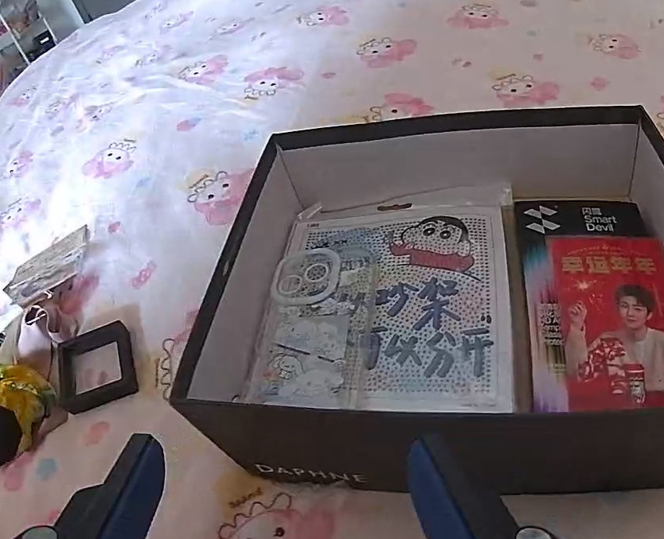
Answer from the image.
How far is the snack packet near column 13, row 392 from me, looking through this camera? -> 36.5 cm.
Checking: how far is the point at column 285, row 44 from my camera right now? -> 68.9 cm.
distance camera the point at column 650, row 490 -> 22.7 cm.
Find the distance between the snack packet near column 13, row 392 and the point at column 650, row 490. -> 50.0 cm.
what depth is the point at column 558, row 365 at -> 26.3 cm.
Using depth, how far is the point at column 558, row 365 from the point at column 118, row 423? -> 32.6 cm.
From the camera, how far is the point at column 358, row 464? -> 25.5 cm.
